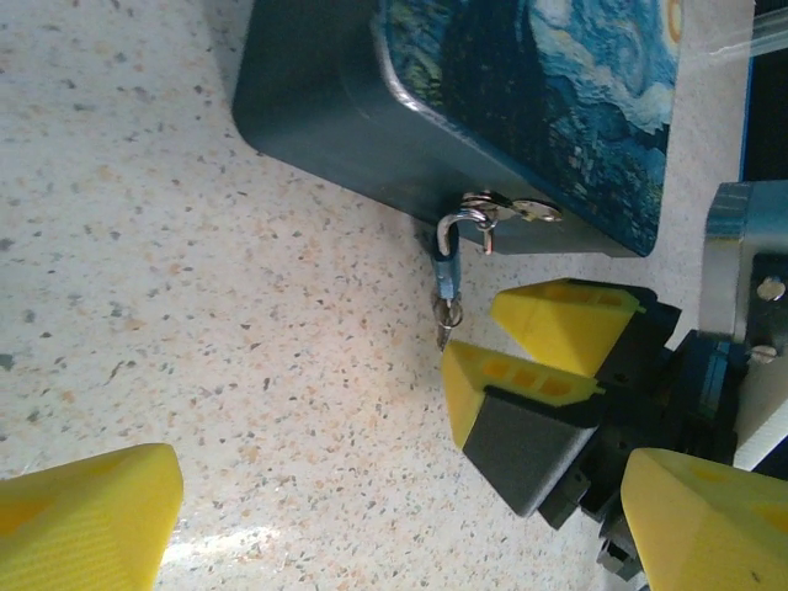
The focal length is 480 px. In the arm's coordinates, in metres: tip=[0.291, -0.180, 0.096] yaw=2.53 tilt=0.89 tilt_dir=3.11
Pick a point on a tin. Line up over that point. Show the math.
Tin: at (334, 123)
Spot straight below the gripper: (211, 394)
Error right in the image ≈ 0.013 m
Error up in the image ≈ 0.079 m
Image right, in the arm's axes = (cos(yaw), sin(yaw)) = (cos(2.53), sin(2.53)) = (-0.819, 0.574)
Image up, in the arm's axes = (-sin(yaw), cos(yaw)) = (-0.574, -0.819)
Move = error right * image right + error up * image up = 0.013 * (-0.819, 0.574) + 0.079 * (-0.574, -0.819) = (-0.056, -0.057) m
New position = tip + move = (0.291, -0.180) + (-0.056, -0.057) = (0.235, -0.237) m
Distance to move = sqrt((-0.056)^2 + (-0.057)^2) = 0.080 m
Lined up before moving (within 0.02 m)? 0.080 >= 0.02, so no
